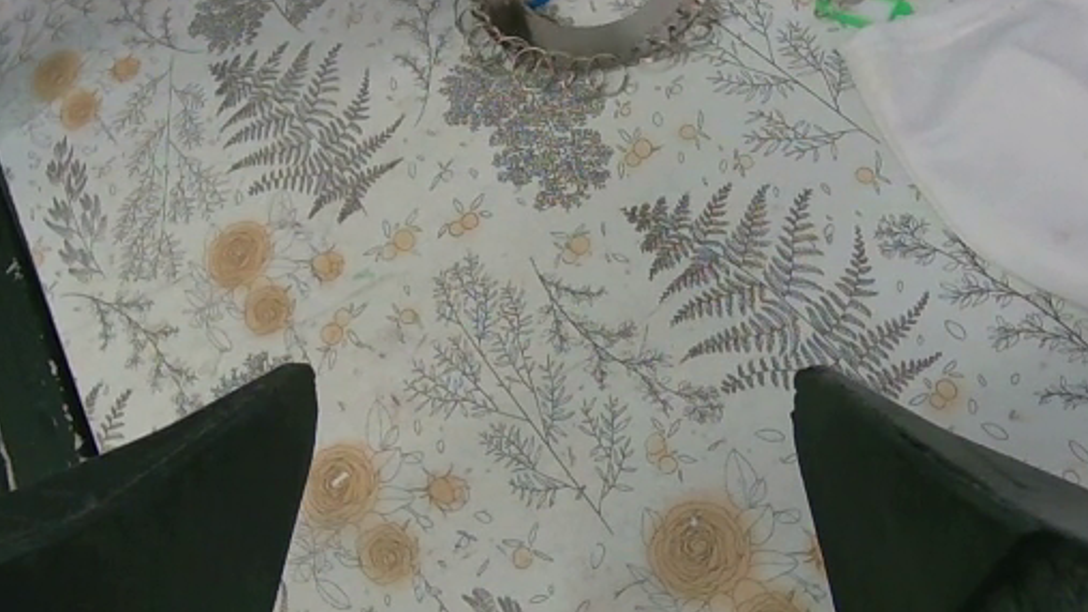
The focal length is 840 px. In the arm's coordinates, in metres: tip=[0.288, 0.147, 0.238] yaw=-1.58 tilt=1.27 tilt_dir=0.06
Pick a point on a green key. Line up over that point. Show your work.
Green key: pixel (855, 9)
Spot straight below the gripper: (683, 528)
Gap right in the picture ≈ 0.102 m
Gap up in the picture ≈ 0.251 m
Picture right, in the arm's axes = (cos(yaw), sin(yaw)) = (cos(-1.58), sin(-1.58)) = (-0.009, -1.000)
Picture up, in the arm's axes = (-sin(yaw), cos(yaw)) = (1.000, -0.009)
Move = gap right × picture right + gap up × picture up = 0.102 × (-0.009, -1.000) + 0.251 × (1.000, -0.009) = (0.250, -0.104) m
New position = tip + move = (0.288, 0.147) + (0.250, -0.104) = (0.538, 0.043) m
Length of the move = √(0.250² + (-0.104)²) = 0.271 m
Lined up before the move (within 0.02 m)? 0.271 ≥ 0.02, so no
